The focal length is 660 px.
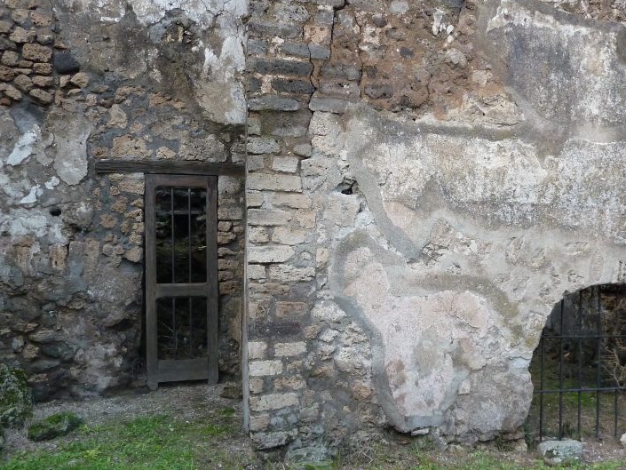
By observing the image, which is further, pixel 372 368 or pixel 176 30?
pixel 176 30

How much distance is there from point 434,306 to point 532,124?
1298mm

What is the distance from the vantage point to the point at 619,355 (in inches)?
210

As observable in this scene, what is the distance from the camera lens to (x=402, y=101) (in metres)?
3.98

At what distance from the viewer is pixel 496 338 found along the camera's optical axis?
159 inches

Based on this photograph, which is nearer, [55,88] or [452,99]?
[452,99]

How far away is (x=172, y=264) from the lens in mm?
5923

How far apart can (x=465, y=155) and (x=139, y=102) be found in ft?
9.73

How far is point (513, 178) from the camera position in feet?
13.3

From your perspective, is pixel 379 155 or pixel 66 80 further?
pixel 66 80

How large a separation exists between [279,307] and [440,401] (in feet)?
3.78

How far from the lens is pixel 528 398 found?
4.08 meters

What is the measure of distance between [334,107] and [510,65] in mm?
1157

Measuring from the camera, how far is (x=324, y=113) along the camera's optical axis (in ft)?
12.7

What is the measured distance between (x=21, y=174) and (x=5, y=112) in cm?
49

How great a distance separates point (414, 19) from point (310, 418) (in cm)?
246

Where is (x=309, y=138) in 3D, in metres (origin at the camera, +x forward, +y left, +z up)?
(3.86, 0.02, 0.56)

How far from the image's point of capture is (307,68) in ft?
12.7

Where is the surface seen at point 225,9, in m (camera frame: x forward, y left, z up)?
(5.81, 0.74, 1.92)

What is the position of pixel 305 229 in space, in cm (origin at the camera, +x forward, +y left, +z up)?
(385, 4, 3)

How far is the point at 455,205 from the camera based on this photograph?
399cm
